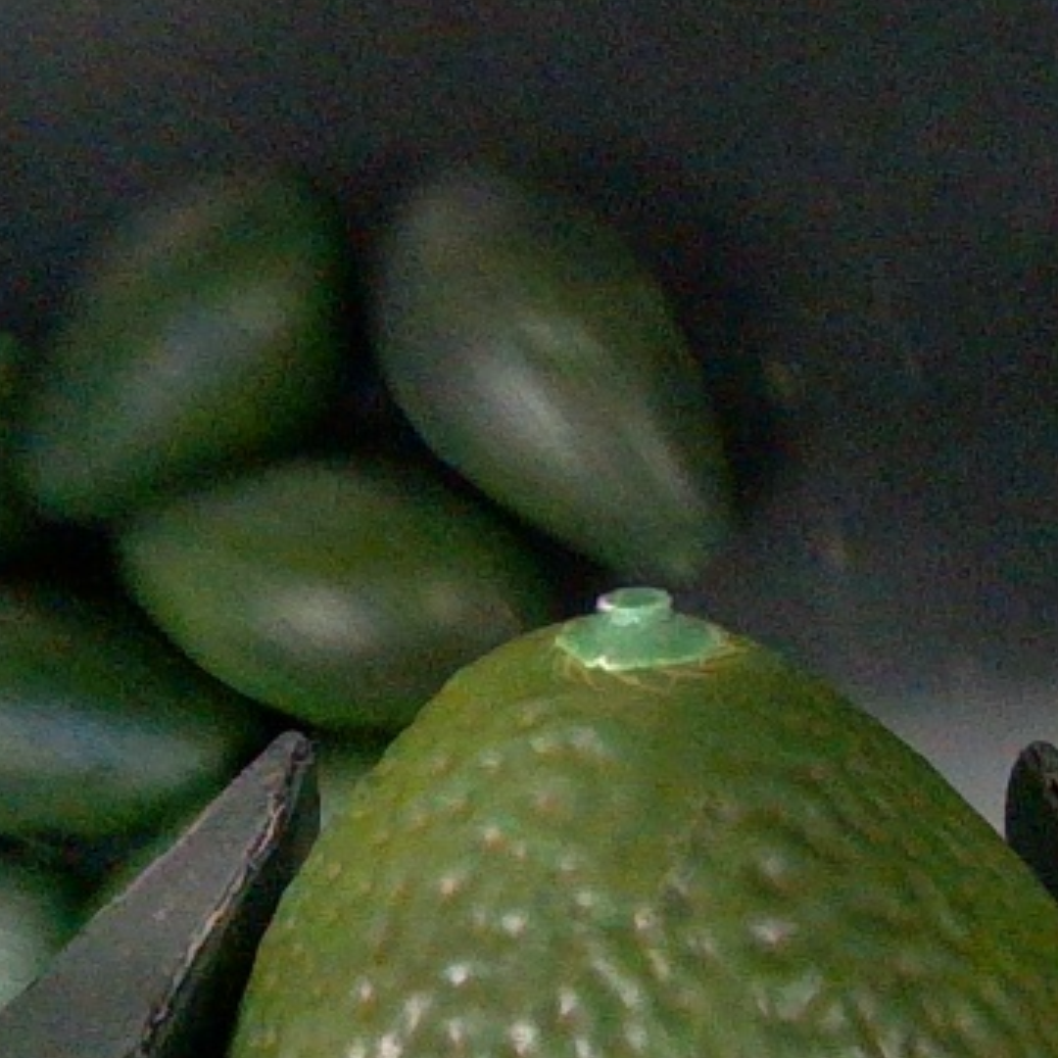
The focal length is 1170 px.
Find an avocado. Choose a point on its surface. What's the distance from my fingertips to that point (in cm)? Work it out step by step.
Where the fingertips would meet: at (665, 782), depth ≈ 10.0 cm
Avocado: at (536, 360), depth ≈ 22.0 cm
Forward = object depth - fingertip depth = 22.0 - 10.0 = 12.0 cm
Right of the fingertips ≈ -1.5 cm
Down from the fingertips ≈ -5.3 cm
Straight-line distance = √(forward² + right² + down²) = √(12.0² + (-1.5)² + (-5.3)²) = 13.2 cm
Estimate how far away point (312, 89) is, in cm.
29.9
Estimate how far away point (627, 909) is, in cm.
6.3
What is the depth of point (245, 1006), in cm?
7.2
